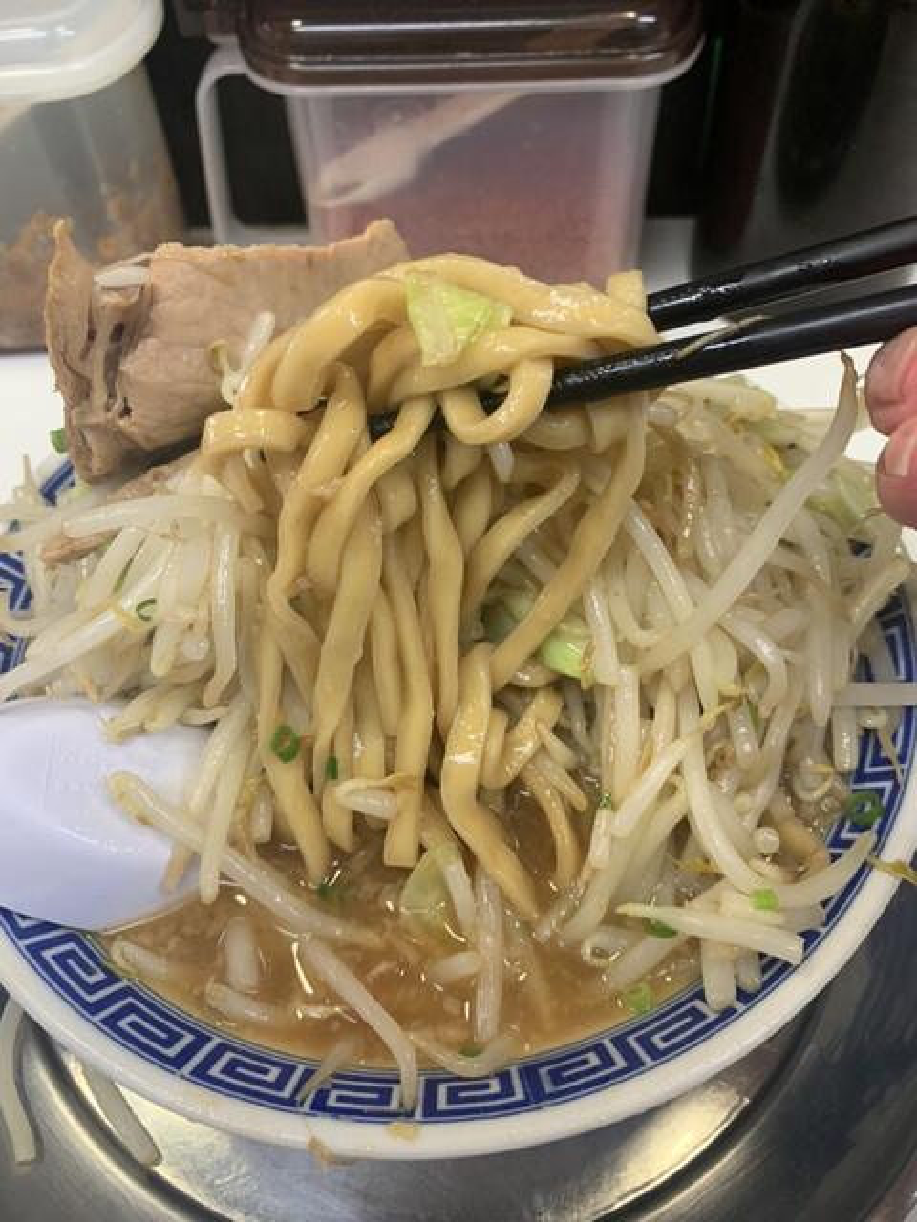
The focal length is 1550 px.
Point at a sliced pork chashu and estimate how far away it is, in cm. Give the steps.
Position in the image: (172, 333)
Edges: (62, 394), (386, 222)
Size in pixels = sqrt((386 - 62)^2 + (394 - 222)^2) = 367 px
Actual size: about 8.6 cm
Distance from the camera = focal length * actual size / size in pixels = 1550 * 8.6 / 367 = 36.3 cm
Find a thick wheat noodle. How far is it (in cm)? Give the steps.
Position in the image: (409, 707)
Edges: (394, 535), (409, 863)
Size in pixels = sqrt((409 - 394)^2 + (863 - 535)^2) = 328 px
Actual size: about 7.3 cm
Distance from the camera = focal length * actual size / size in pixels = 1550 * 7.3 / 328 = 34.5 cm
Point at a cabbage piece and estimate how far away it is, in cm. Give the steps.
Position in the image: (449, 316)
Edges: (407, 302), (507, 325)
Size in pixels = sqrt((507 - 407)^2 + (325 - 302)^2) = 103 px
Actual size: about 2.0 cm
Distance from the camera = focal length * actual size / size in pixels = 1550 * 2.0 / 103 = 30.1 cm
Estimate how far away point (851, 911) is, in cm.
32.7
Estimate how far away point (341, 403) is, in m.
0.321
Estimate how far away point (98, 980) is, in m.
0.338
